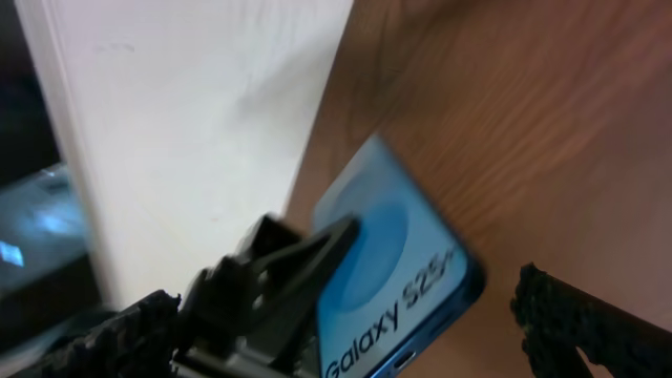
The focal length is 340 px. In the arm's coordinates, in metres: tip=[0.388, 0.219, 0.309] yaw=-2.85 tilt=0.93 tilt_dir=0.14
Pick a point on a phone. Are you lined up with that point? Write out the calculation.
Phone: pixel (406, 282)
Where the gripper would land if it went straight down: (418, 271)
Error right in the image ≈ -0.003 m
Error up in the image ≈ -0.005 m
Image right, in the arm's axes = (cos(yaw), sin(yaw)) = (cos(-2.85), sin(-2.85)) = (-0.958, -0.287)
Image up, in the arm's axes = (-sin(yaw), cos(yaw)) = (0.287, -0.958)
Move = error right × image right + error up × image up = -0.003 × (-0.958, -0.287) + (-0.005) × (0.287, -0.958) = (0.001, 0.006) m
Goal = tip + move = (0.388, 0.219) + (0.001, 0.006) = (0.389, 0.225) m
Distance to move = √(0.001² + 0.006²) = 0.006 m
Lined up (within 0.02 m)? 0.006 < 0.02, so yes
